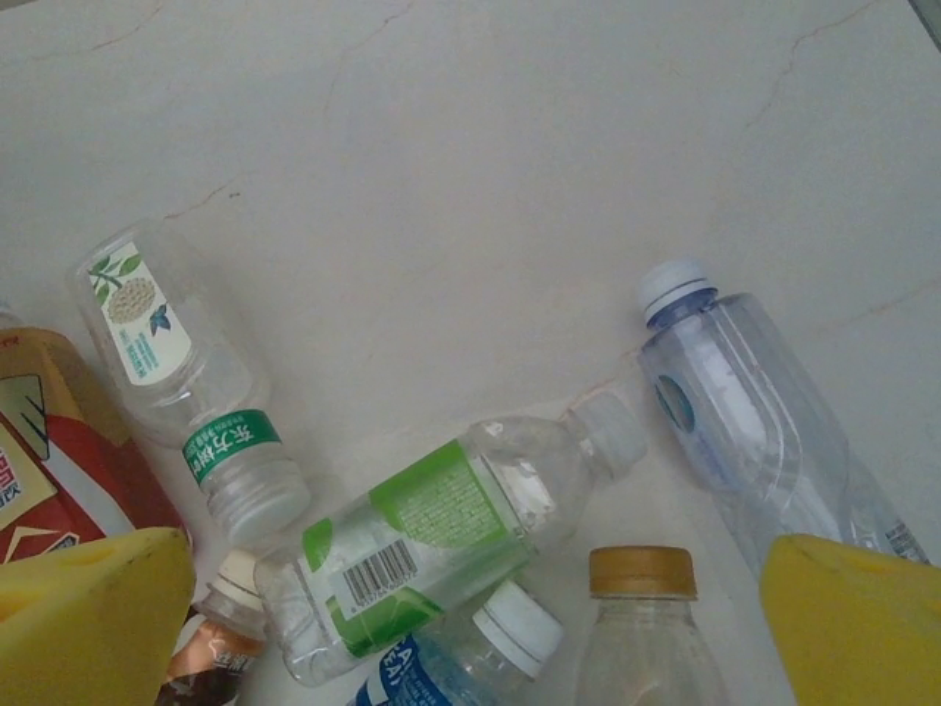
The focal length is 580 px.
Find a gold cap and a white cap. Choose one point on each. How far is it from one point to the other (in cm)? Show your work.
Gold cap: at (655, 572), depth ≈ 21.3 cm
White cap: at (518, 625), depth ≈ 20.8 cm
Offset across the image ≈ 5.4 cm
Depth offset = 21.3 - 20.8 = 0.5 cm
Distance = √(offset across the image² + depth offset²) = √(5.4² + 0.5²) = 5.4 cm
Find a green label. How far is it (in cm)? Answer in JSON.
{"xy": [240, 430], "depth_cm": 25.1}
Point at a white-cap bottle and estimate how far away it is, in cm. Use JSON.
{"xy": [472, 658], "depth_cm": 20.8}
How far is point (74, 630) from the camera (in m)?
0.068
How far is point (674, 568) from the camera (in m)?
0.214
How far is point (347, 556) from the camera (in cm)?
21.4
